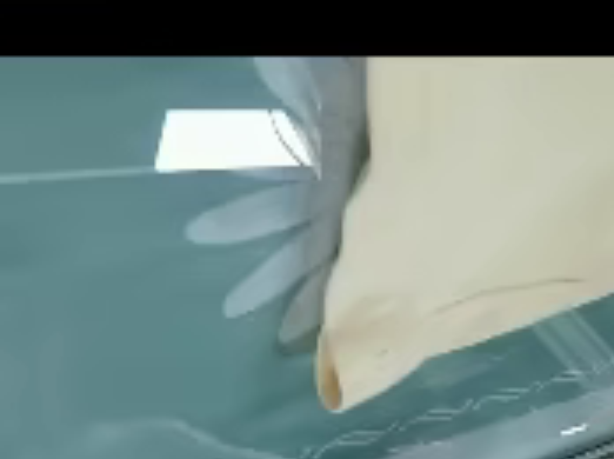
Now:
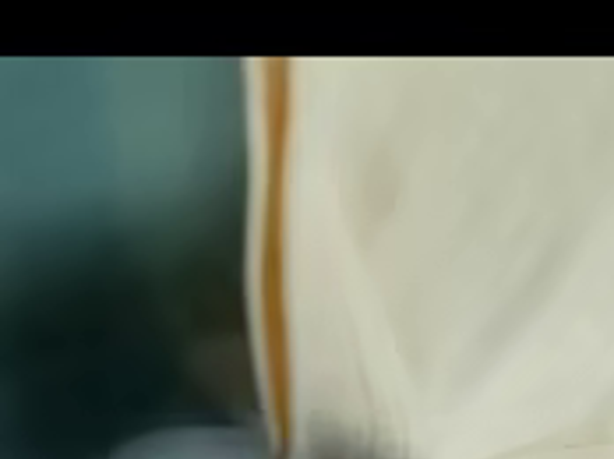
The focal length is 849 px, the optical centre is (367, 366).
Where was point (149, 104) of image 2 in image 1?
out of view
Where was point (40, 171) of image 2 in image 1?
out of view
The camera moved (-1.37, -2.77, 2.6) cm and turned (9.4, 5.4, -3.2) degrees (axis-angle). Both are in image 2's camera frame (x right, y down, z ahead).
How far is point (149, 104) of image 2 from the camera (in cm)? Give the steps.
Match in image 1: out of view, so can't triangulate
Estimated depth ≈ 10.3 cm
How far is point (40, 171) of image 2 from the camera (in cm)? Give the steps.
Match in image 1: out of view, so can't triangulate
Estimated depth ≈ 10.1 cm
